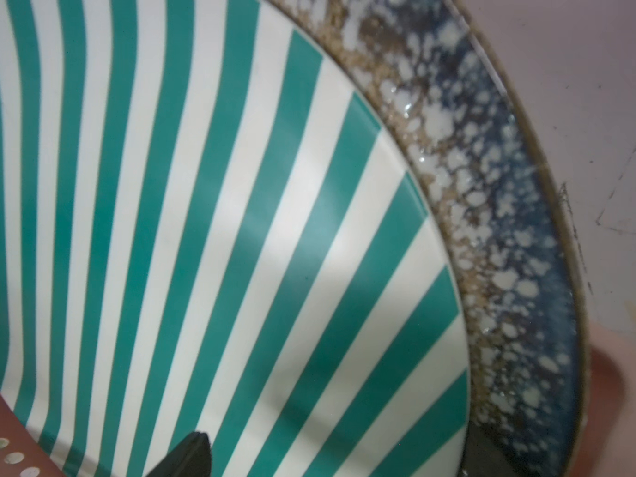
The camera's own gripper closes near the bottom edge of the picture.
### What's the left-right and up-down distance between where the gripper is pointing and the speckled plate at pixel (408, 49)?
1.5 cm right; 9.7 cm up.

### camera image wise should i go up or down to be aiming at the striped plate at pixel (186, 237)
Up.

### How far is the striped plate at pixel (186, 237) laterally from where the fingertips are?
4.8 cm left.

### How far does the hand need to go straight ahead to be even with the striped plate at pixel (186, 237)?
~3.3 cm.

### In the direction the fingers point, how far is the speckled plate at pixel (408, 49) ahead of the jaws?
~1.2 cm.

